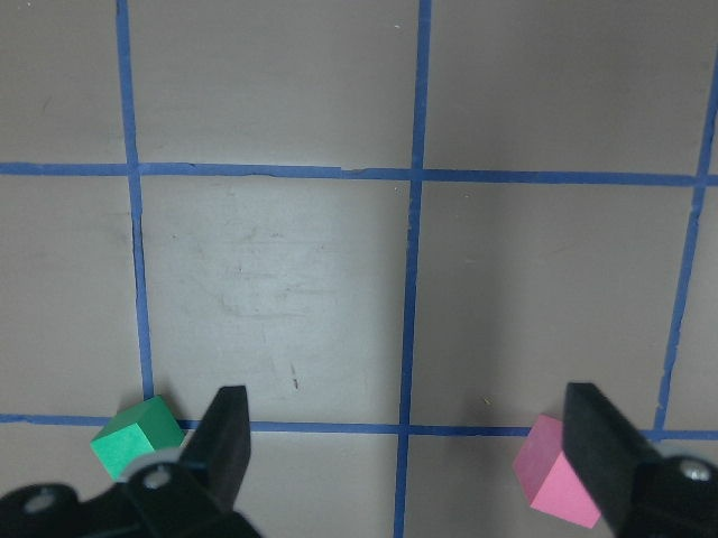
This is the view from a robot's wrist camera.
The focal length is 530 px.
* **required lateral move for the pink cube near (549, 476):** right
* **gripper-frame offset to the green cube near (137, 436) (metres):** 0.214 to the left, then 0.163 down, then 0.256 forward
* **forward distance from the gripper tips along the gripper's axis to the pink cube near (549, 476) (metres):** 0.248
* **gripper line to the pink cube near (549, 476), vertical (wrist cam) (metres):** 0.191 down
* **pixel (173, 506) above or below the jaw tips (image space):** below
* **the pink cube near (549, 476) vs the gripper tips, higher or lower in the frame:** lower
